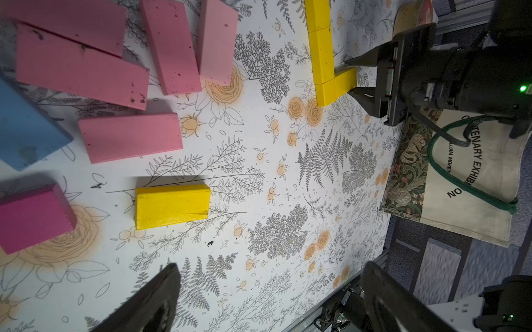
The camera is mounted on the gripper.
gripper advance to level with the spare blocks (cm): 6.8
lateral and vertical TCP move to the spare blocks (cm): left 10.2 and up 4.3
